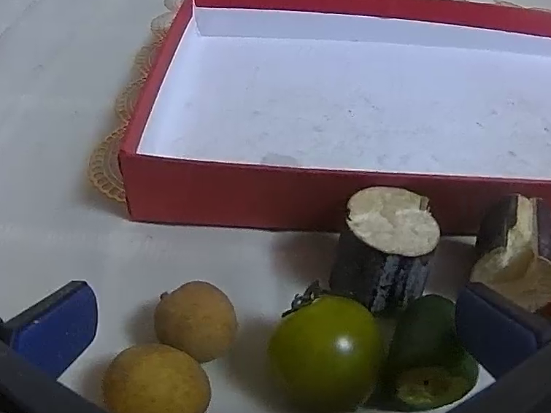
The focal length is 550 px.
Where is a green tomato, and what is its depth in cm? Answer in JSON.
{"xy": [325, 354], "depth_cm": 14.4}
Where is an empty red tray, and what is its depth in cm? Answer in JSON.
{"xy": [438, 195], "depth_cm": 19.9}
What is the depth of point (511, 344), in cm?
10.3
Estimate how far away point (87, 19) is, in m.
0.391
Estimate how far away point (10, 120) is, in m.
0.276
